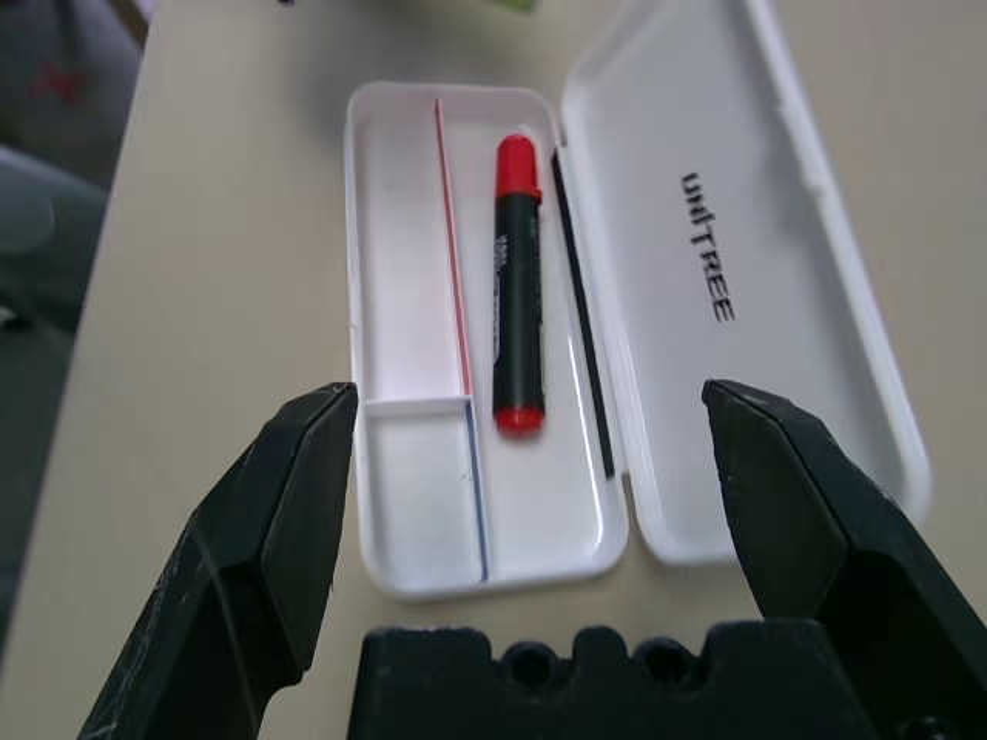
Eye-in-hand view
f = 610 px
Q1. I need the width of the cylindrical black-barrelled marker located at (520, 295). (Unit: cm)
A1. ~1.7 cm

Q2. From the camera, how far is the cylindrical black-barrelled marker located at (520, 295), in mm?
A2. ~224 mm

